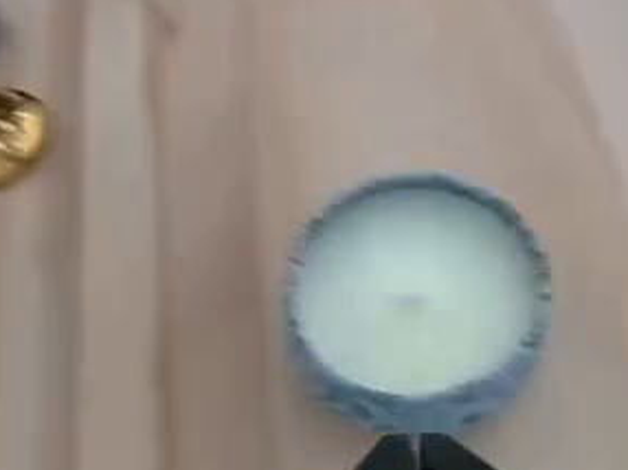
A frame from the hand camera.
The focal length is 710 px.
> Do you think the candle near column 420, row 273 is narrow enough for the gripper fingers if they open to 4.1 centimetres? Return a boolean.
false
> Which way should someone move the candle so it appears centred left-to-right in the photo, with the camera unchanged?
left
